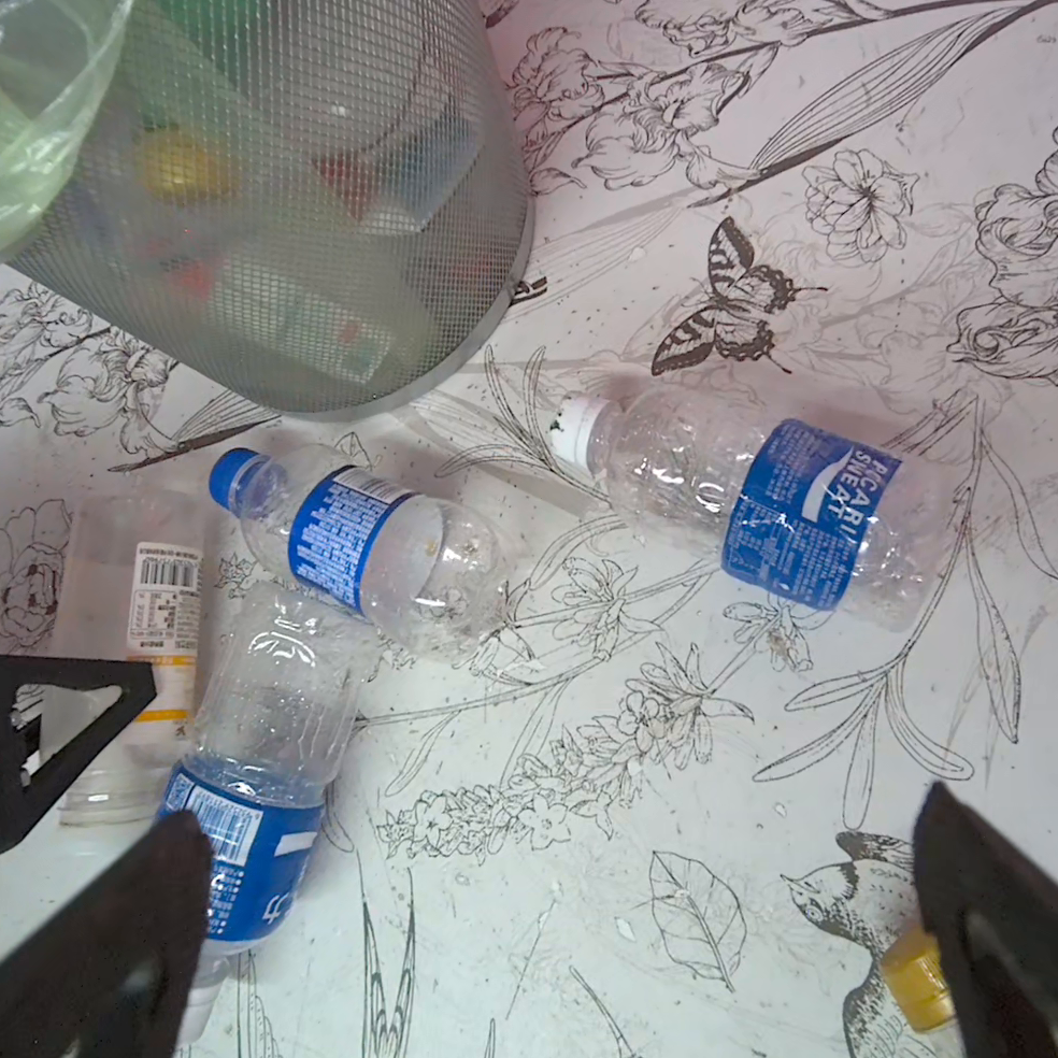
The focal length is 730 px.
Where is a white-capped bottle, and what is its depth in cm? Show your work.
Pixel: (274, 719)
Endpoints: (166, 788), (316, 842)
Span in pixels = √((316 − 166)² + (842 − 788)²) = 159 px
Real span ≈ 6.2 cm
Depth = focal length × real span / span in pixels = 730 × 6.2 / 159 = 28.5 cm
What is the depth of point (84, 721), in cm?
30.8
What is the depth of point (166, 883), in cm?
8.7
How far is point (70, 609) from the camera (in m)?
0.40
